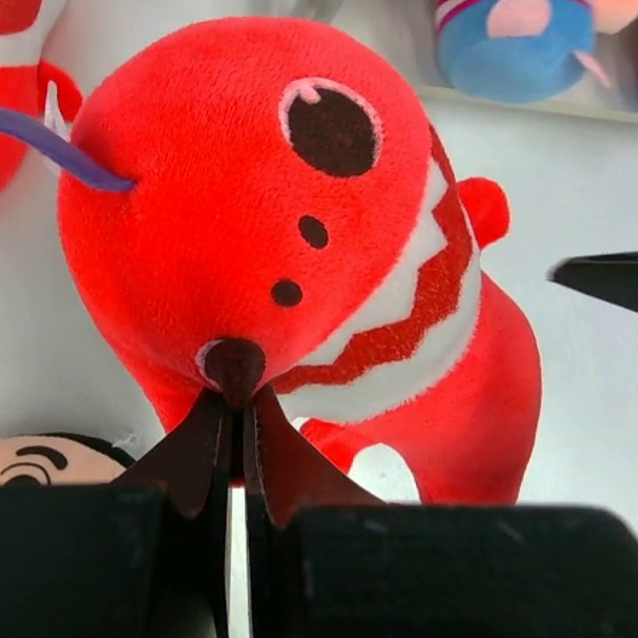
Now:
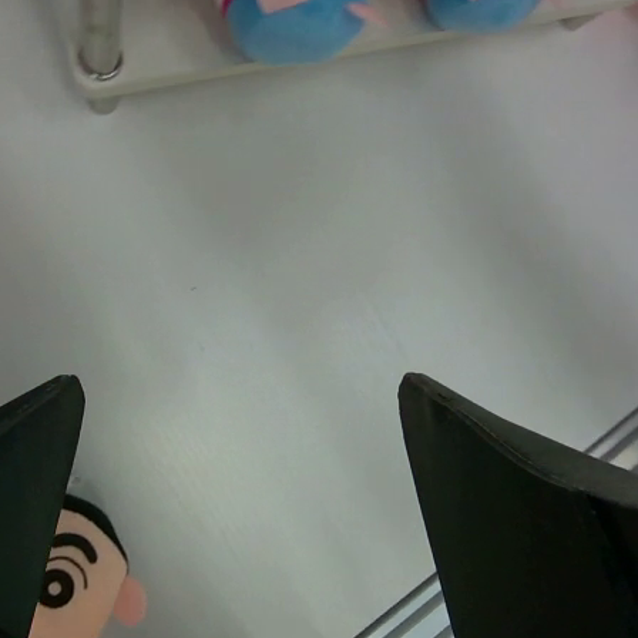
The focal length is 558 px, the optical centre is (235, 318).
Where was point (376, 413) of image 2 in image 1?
hidden
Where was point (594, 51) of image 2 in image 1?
out of view
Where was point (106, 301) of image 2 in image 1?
hidden
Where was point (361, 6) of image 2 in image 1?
[588, 57]
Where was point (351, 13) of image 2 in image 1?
[576, 61]
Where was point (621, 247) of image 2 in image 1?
out of view
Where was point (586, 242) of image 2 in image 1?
out of view
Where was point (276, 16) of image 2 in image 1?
[498, 43]
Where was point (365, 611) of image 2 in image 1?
out of view
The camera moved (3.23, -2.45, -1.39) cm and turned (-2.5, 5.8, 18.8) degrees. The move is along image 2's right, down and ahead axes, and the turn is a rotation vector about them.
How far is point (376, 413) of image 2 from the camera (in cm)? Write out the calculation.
Same point in image 1: hidden, so can't triangulate
Depth by eye ~ 47.2 cm
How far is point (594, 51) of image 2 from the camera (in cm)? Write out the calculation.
Same point in image 1: out of view, so can't triangulate
Depth by eye ~ 54.1 cm
